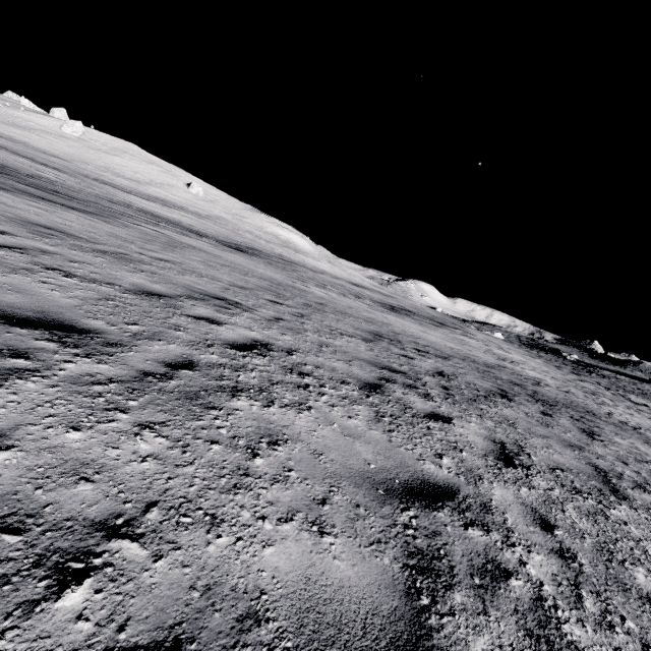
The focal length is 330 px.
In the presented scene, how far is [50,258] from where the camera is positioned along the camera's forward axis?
536cm

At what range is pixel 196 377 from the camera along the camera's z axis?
135 inches

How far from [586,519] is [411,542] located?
2893 millimetres

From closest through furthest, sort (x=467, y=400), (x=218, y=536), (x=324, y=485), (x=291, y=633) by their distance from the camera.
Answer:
1. (x=291, y=633)
2. (x=218, y=536)
3. (x=324, y=485)
4. (x=467, y=400)

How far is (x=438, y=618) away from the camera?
6.04ft

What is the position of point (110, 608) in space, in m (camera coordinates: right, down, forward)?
(-0.87, 1.15, 1.32)

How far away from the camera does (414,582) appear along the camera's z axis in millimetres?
2016

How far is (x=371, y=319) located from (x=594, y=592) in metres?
12.2

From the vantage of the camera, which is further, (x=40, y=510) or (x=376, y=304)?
(x=376, y=304)

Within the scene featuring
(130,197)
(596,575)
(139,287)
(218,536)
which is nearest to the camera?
(218,536)

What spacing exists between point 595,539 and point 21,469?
16.3 feet

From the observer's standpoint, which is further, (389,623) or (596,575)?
(596,575)

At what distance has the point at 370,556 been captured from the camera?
6.80 feet

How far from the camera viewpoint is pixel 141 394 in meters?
2.79

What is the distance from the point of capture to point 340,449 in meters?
3.17

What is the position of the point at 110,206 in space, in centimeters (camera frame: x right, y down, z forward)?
(-1206, -664, 1825)

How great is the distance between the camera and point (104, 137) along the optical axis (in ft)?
236

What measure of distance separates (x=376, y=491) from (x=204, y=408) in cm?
167

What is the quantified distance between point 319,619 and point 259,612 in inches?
12.0

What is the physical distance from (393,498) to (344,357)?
390cm

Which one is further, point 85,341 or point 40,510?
point 85,341

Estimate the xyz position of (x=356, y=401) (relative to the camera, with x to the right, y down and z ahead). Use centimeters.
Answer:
(43, 106, 454)

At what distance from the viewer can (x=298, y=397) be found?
12.9 ft
